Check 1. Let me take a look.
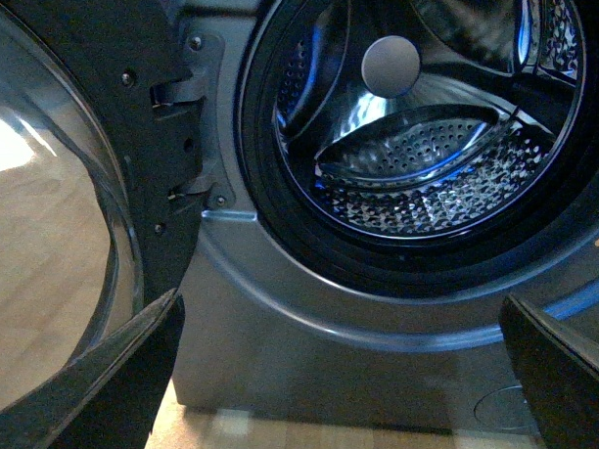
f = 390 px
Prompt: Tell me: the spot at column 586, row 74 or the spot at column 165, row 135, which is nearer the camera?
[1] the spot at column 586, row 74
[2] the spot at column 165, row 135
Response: [2] the spot at column 165, row 135

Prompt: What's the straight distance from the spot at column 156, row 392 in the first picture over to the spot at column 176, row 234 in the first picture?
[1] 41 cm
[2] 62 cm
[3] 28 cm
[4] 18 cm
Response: [3] 28 cm

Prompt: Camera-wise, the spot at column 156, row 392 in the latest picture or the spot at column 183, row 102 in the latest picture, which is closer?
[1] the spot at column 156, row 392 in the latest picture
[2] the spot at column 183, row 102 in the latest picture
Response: [1] the spot at column 156, row 392 in the latest picture

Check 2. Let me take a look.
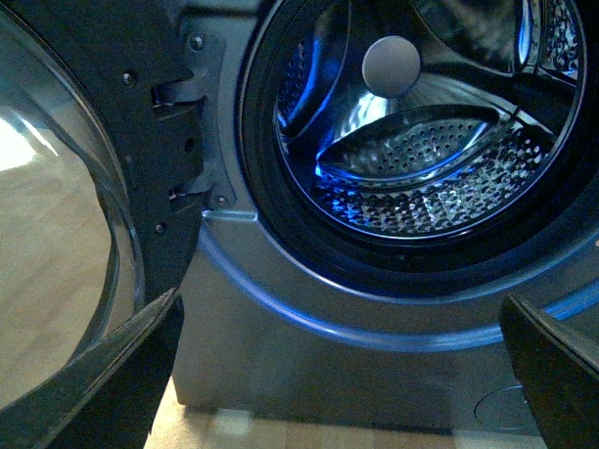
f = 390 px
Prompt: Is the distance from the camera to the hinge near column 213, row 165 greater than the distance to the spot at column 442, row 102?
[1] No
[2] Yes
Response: [1] No

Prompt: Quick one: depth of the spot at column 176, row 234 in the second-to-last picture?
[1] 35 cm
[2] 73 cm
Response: [1] 35 cm

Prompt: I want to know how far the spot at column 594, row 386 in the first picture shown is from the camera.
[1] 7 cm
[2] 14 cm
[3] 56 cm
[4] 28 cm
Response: [1] 7 cm

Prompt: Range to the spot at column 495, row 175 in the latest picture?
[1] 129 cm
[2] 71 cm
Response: [2] 71 cm

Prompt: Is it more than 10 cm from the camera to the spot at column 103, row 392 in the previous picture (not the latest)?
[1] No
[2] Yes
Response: [1] No

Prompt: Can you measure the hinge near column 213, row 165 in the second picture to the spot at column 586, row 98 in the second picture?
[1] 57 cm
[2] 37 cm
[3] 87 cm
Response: [2] 37 cm

